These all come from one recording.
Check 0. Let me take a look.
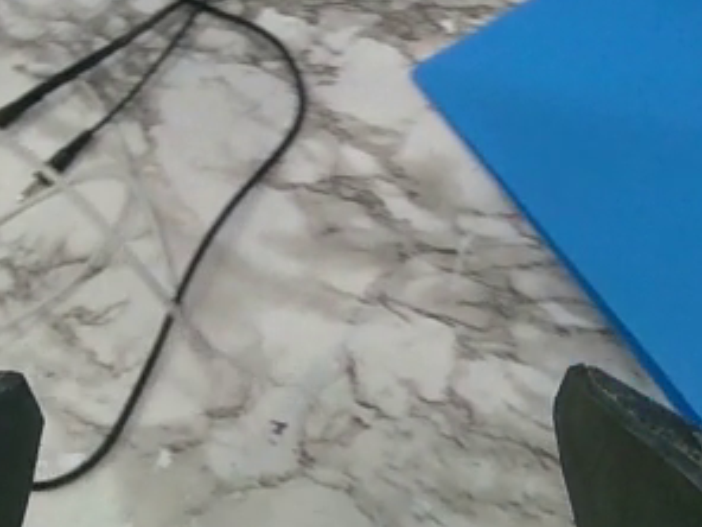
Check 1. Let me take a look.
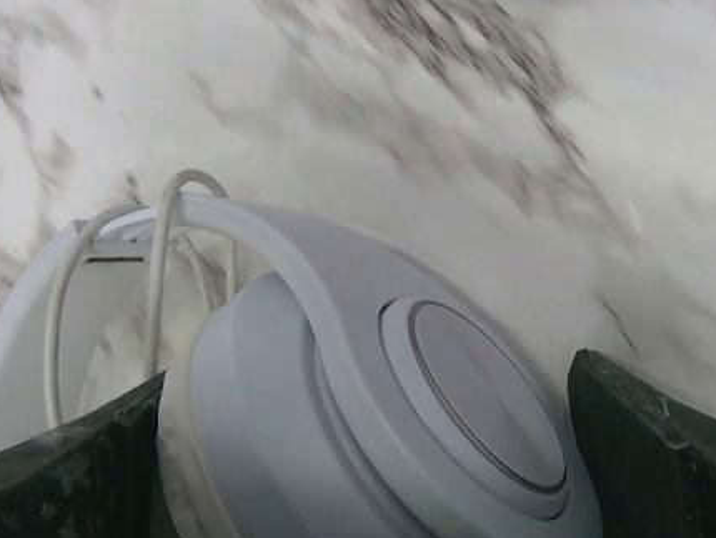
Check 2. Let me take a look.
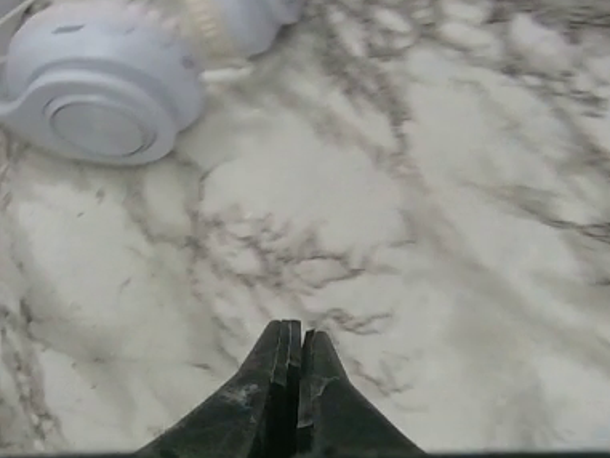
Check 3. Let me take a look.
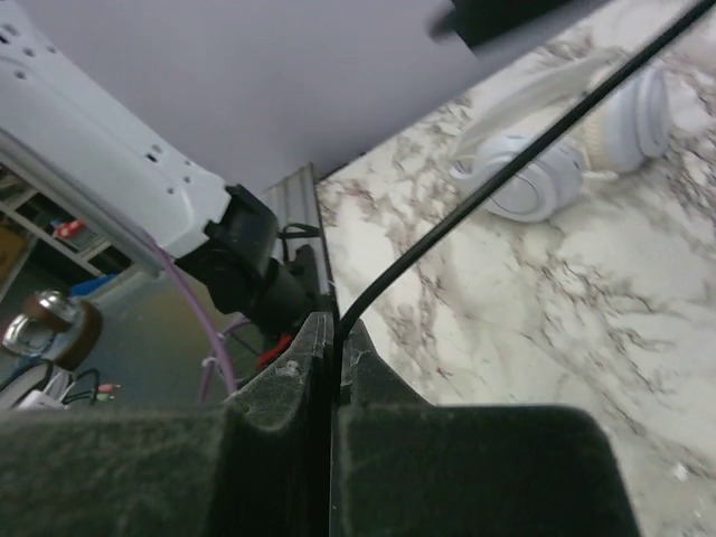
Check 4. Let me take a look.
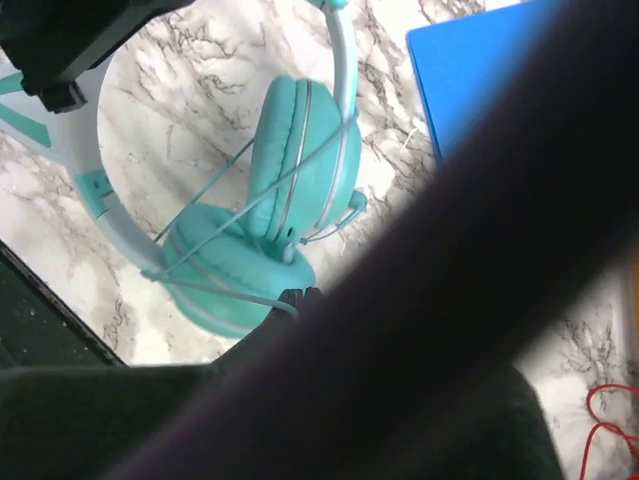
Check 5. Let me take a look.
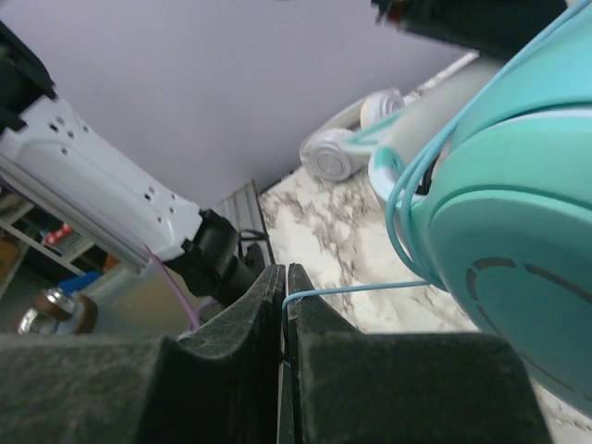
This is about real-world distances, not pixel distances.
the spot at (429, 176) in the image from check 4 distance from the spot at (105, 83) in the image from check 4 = 0.269 m
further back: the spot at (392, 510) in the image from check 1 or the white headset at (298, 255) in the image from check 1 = the white headset at (298, 255) in the image from check 1
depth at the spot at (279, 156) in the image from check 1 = 0.189 m
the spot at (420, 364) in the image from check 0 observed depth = 0.335 m
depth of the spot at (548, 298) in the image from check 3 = 0.331 m
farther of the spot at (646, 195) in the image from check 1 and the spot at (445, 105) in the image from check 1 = the spot at (445, 105) in the image from check 1
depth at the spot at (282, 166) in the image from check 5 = 0.738 m
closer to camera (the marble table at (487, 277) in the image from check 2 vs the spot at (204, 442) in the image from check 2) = the spot at (204, 442) in the image from check 2
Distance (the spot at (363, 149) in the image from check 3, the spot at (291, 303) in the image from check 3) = 0.330 m
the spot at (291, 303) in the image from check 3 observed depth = 0.433 m
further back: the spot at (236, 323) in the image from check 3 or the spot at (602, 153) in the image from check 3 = the spot at (236, 323) in the image from check 3
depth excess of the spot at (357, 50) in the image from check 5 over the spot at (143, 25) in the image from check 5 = 0.087 m
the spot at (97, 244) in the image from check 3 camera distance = 2.219 m
